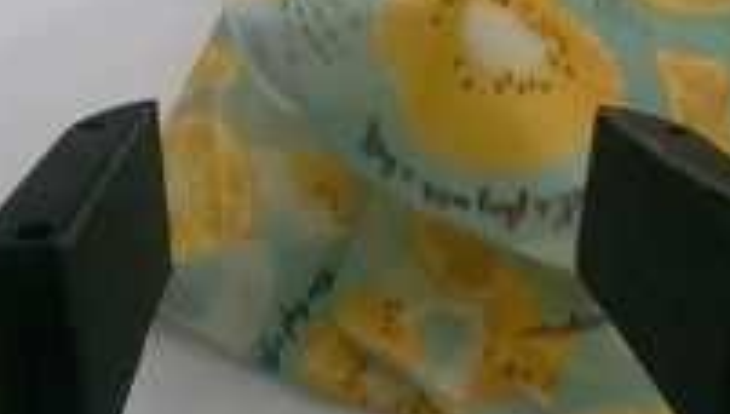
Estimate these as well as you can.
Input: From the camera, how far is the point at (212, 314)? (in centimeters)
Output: approximately 20 cm
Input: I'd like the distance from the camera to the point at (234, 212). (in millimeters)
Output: approximately 197 mm
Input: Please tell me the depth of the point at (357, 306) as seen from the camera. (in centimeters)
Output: approximately 20 cm
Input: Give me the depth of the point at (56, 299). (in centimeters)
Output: approximately 8 cm
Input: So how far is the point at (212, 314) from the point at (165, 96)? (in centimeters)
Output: approximately 9 cm
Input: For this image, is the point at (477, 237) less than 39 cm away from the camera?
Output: yes
